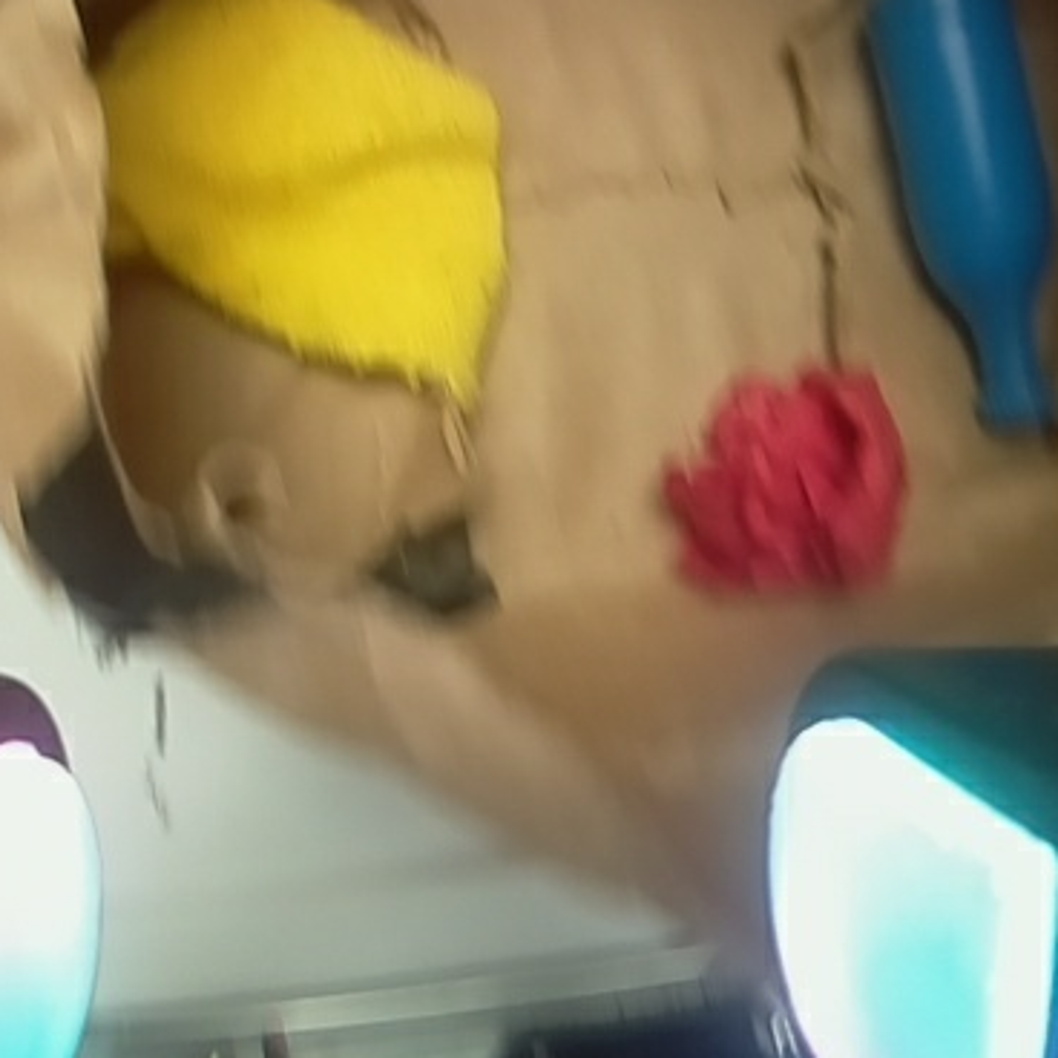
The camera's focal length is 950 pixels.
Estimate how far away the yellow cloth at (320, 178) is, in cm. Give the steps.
True span ~ 10.4 cm
Opposite edges: (105, 66), (500, 272)
Span in pixels = sqrt((500 - 105)**2 + (272 - 66)**2) = 445 px
Depth = focal length * true span / span in pixels = 950 * 10.4 / 445 = 22.2 cm
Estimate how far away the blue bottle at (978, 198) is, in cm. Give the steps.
True span ~ 3.1 cm
Opposite edges: (906, 214), (1046, 184)
Span in pixels = sqrt((1046 - 906)**2 + (214 - 184)**2) = 143 px
Depth = focal length * true span / span in pixels = 950 * 3.1 / 143 = 20.6 cm
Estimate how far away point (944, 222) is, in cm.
21.7
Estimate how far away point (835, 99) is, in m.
0.236
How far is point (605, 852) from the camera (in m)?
0.110
